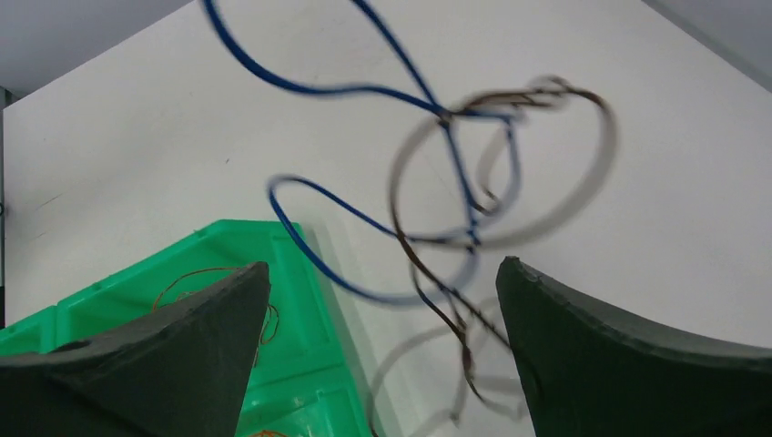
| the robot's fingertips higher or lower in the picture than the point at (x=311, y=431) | Higher. |
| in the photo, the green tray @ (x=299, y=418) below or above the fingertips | Below. |
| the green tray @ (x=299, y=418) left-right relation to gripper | Left. |
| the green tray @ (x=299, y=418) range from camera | 29.0 cm. |
